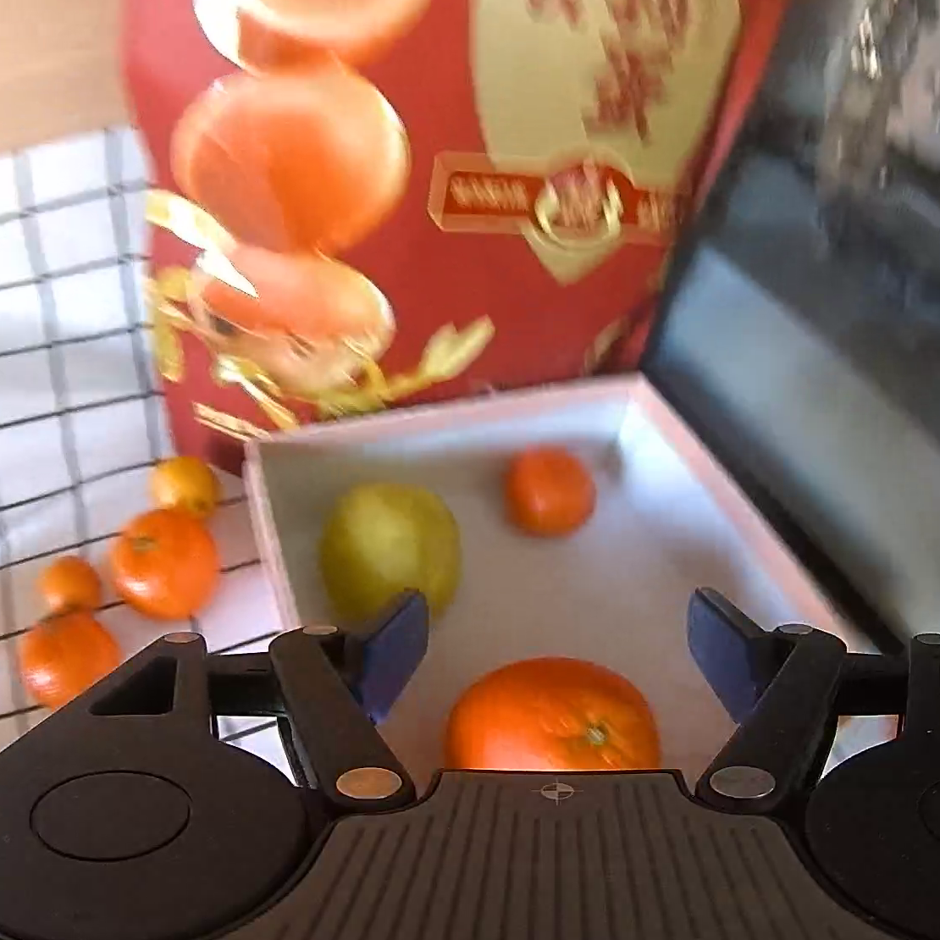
> In this photo, which edge of the yellow-green fruit at [391, 549] faces toward the small mandarin at [549, 491]: right or left?
right
> In standard image coordinates, is the x value of the white box at [267, 517] greater than half the image width?
no
> If the photo were cut vertically halfway between the small mandarin at [549, 491] and the yellow-green fruit at [391, 549], would the yellow-green fruit at [391, 549] be on the right or left piece?
left
